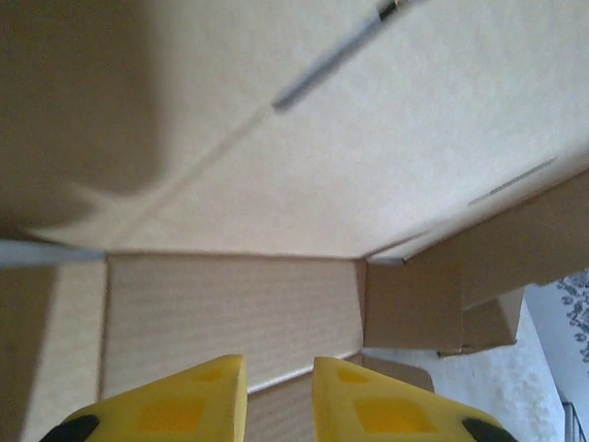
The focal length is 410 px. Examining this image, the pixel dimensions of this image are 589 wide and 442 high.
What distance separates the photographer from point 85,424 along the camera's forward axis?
60mm

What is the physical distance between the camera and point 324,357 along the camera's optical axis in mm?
90

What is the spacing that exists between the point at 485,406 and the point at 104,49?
388 mm

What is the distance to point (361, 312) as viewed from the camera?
0.228m

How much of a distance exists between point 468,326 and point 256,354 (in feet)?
0.646

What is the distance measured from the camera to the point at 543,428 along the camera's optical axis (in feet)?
1.543

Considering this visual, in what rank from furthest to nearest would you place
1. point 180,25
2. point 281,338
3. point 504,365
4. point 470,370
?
point 504,365 → point 470,370 → point 281,338 → point 180,25

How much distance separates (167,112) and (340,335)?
0.165 metres

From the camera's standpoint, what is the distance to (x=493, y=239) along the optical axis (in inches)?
10.34

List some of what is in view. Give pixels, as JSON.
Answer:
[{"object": "paper box", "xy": [387, 163]}]

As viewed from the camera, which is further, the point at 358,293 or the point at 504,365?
the point at 504,365

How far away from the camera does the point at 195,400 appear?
2.75 inches

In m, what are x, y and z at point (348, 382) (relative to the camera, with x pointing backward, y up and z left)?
(-0.078, -0.031, -0.010)

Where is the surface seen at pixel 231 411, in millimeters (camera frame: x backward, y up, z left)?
(-69, -33, 11)

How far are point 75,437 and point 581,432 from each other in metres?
0.826

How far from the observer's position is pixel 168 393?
0.071 meters

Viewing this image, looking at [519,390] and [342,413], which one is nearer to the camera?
[342,413]

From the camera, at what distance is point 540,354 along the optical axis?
1.878ft
